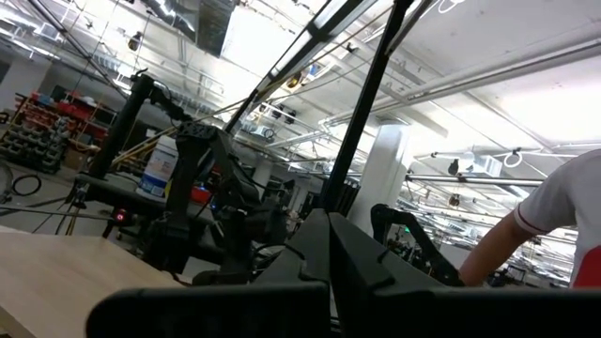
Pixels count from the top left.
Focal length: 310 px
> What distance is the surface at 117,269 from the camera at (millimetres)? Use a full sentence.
The surface at 117,269 lies at roughly 381 mm from the camera.
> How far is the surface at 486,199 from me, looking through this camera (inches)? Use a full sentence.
The surface at 486,199 is at a depth of 187.1 in.
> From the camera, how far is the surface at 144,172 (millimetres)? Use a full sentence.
Seen from the camera, the surface at 144,172 lies at a depth of 1001 mm.
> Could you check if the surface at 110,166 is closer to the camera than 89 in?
Yes.
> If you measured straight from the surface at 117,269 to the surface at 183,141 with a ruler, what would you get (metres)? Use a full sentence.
A string stretched from the surface at 117,269 to the surface at 183,141 would measure 0.391 m.
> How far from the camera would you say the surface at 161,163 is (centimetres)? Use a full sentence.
The z-distance from the camera to the surface at 161,163 is 101.3 cm.
